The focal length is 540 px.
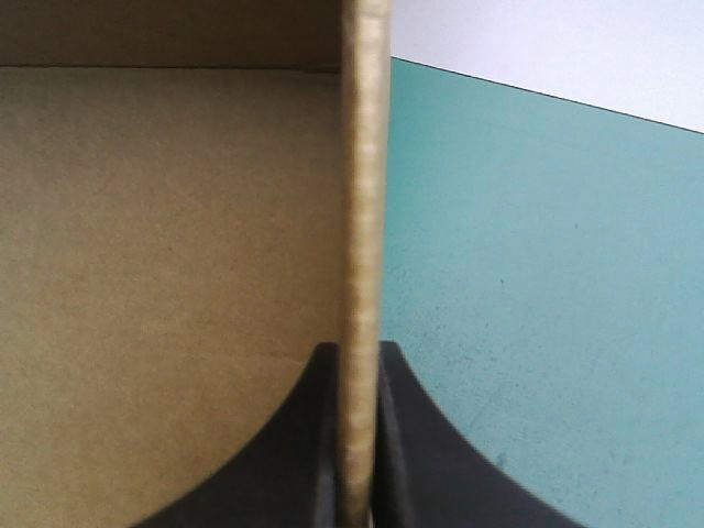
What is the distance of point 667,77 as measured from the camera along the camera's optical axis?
20.78 inches

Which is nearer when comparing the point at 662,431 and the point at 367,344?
the point at 367,344

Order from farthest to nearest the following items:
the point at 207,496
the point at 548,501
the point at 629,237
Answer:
1. the point at 629,237
2. the point at 548,501
3. the point at 207,496

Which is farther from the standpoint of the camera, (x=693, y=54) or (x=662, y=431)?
(x=693, y=54)

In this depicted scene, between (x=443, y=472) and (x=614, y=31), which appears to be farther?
(x=614, y=31)

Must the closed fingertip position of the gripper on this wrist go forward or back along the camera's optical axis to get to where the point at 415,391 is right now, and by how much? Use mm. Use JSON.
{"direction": "back", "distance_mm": 24}

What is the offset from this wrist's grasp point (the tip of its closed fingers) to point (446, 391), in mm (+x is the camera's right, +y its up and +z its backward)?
(76, -91, -319)

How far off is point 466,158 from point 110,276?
40.8 centimetres

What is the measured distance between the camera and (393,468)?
7.4 centimetres

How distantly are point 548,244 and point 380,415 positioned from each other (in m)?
0.441

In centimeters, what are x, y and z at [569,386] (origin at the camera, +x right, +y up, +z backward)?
(17.4, -11.8, -43.5)

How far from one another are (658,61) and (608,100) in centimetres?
6.3

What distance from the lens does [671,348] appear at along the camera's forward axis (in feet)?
1.453

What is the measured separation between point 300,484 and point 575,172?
0.509 m

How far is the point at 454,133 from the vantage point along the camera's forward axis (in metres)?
0.546

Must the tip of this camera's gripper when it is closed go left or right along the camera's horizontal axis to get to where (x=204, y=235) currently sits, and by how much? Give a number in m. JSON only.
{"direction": "left", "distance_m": 0.051}

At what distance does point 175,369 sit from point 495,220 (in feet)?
1.247

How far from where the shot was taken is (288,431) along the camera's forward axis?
0.083m

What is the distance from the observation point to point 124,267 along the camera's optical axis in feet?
0.615

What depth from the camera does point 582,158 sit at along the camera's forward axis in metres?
0.523

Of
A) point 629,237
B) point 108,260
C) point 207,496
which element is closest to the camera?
point 207,496

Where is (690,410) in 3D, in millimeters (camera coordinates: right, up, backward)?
(260, -132, -420)

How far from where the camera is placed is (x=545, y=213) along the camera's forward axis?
504 millimetres

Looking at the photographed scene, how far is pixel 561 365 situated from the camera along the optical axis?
44.4 centimetres

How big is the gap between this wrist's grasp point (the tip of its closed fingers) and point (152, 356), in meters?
0.094

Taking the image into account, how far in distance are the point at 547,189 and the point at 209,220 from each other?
407 mm

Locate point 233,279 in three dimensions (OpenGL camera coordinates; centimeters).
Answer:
(-3.9, -1.4, -18.2)
